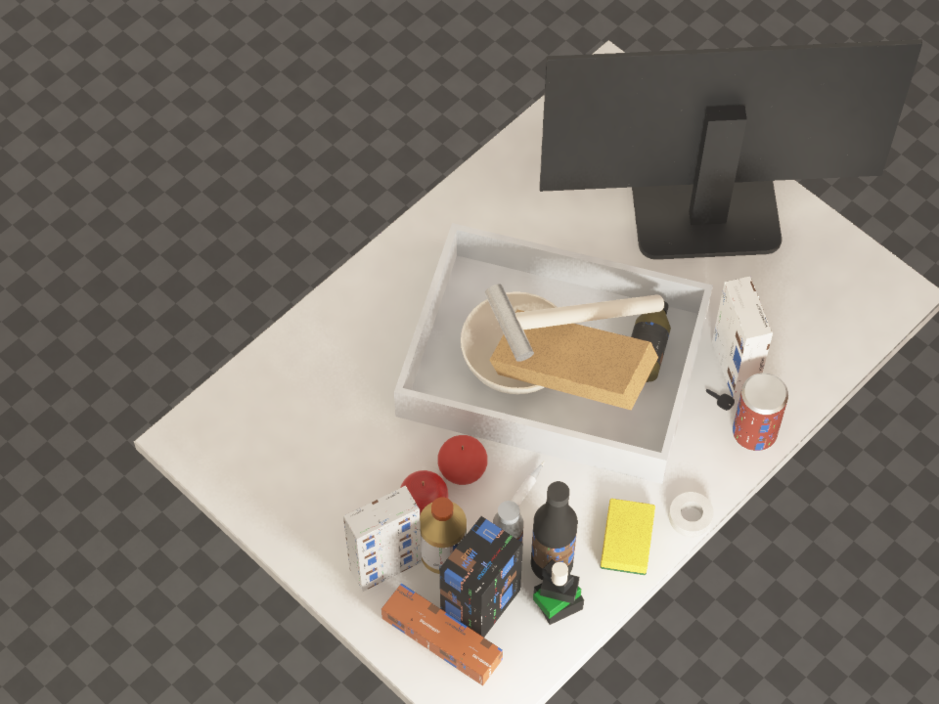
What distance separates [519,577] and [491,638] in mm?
95

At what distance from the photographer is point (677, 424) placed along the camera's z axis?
299.3 centimetres

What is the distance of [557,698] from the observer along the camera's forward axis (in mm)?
3730

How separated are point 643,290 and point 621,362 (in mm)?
234

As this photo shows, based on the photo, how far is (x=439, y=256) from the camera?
316.4 cm

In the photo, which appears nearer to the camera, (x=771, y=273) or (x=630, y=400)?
(x=630, y=400)

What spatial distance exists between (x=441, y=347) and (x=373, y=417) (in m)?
0.152

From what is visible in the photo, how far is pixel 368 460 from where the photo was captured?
2992mm

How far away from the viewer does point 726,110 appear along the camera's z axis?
2.956 metres

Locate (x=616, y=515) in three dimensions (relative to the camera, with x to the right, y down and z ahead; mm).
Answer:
(208, 231, 2922)

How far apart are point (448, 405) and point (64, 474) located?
1.254 m

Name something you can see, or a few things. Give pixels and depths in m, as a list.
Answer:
- marker [526,486]: 2.956 m
- monitor [720,133]: 2.974 m

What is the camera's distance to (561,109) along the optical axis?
2.945m

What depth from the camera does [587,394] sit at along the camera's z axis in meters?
2.920

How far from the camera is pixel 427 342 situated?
308.5 cm

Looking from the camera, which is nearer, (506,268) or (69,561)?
(506,268)

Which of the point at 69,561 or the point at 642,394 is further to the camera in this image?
the point at 69,561

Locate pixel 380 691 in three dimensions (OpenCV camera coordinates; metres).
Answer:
(-0.160, 0.613, 3.736)
